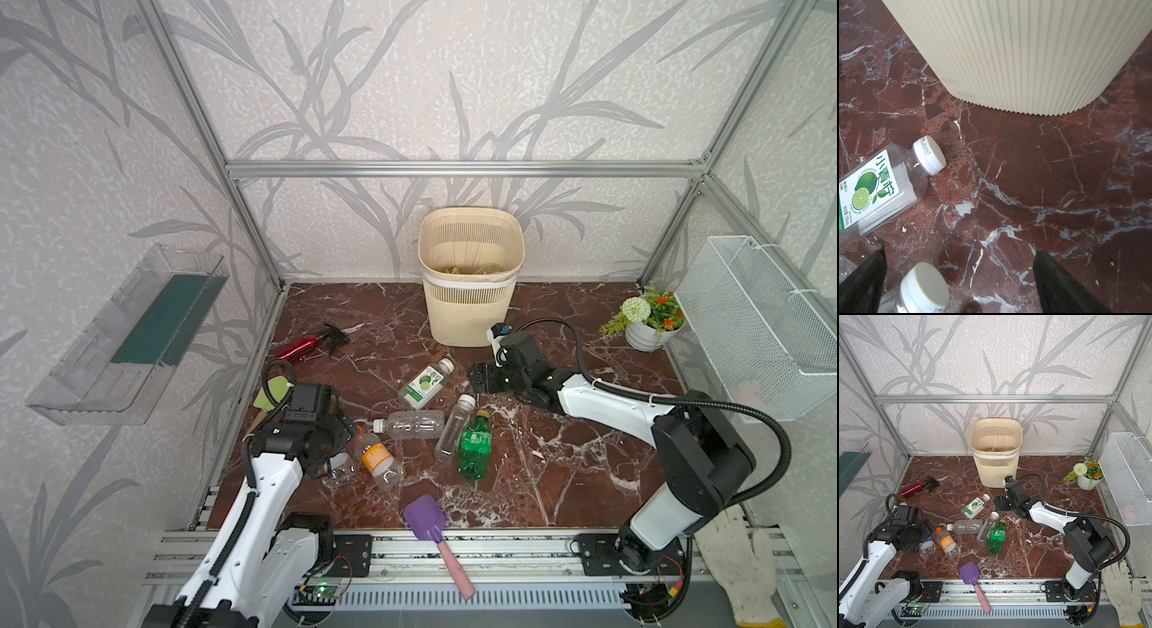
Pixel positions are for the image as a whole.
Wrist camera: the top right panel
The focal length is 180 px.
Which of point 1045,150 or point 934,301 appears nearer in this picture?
point 934,301

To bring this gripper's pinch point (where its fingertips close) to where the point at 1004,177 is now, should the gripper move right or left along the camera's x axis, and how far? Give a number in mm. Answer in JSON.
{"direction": "right", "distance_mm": 30}

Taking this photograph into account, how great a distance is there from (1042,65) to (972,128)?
105 millimetres

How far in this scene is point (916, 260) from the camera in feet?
0.591

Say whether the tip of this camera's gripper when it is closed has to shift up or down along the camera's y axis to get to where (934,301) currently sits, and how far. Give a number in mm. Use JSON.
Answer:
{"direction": "down", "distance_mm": 53}

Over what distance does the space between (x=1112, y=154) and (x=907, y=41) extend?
1.069 feet

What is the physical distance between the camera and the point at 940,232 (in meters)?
0.186

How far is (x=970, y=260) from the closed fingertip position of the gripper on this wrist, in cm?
9.6

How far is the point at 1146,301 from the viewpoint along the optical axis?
157 mm

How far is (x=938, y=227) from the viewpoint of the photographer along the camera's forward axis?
0.615ft

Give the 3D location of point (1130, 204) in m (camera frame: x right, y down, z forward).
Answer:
(0.110, 0.038, 0.176)

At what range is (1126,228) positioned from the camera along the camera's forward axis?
0.172 meters

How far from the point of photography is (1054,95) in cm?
16.7

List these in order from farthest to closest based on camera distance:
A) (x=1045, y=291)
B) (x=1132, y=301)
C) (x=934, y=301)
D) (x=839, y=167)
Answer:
(x=839, y=167), (x=1132, y=301), (x=934, y=301), (x=1045, y=291)

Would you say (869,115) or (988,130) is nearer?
(988,130)

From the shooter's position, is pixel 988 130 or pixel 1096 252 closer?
pixel 1096 252

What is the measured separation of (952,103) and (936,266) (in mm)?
183

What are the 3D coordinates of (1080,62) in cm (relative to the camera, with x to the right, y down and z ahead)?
(5.5, -5.9, 13.3)

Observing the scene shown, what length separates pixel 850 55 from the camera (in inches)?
11.63

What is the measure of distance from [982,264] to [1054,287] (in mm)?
110

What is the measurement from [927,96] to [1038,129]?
155 mm

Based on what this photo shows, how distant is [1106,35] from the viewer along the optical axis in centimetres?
11.5

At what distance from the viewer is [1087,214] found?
177 mm

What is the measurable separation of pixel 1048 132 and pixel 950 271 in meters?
0.168

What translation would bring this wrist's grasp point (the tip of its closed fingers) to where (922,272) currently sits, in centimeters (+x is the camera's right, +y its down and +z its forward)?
(-4.0, 4.2, 4.9)

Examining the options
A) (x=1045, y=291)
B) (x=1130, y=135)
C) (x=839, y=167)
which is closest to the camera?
(x=1045, y=291)

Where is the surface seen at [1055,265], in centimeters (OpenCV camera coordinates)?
(2.6, 4.5, 8.5)
